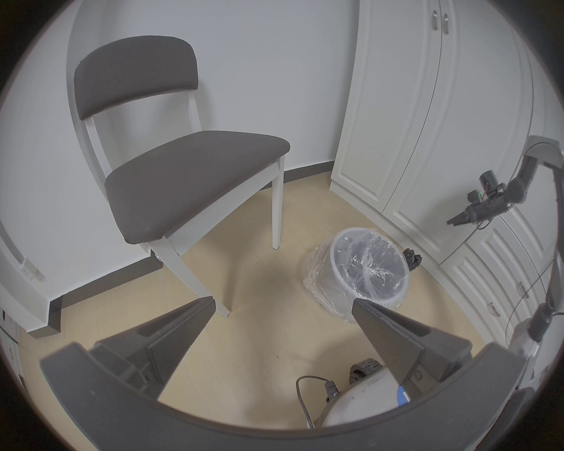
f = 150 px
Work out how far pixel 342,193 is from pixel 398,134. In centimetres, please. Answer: 49.0 cm
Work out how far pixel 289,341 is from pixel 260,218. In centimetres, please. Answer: 57.3 cm
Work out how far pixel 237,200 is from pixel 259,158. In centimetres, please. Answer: 8.9 cm
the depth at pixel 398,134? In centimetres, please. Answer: 49.3 cm
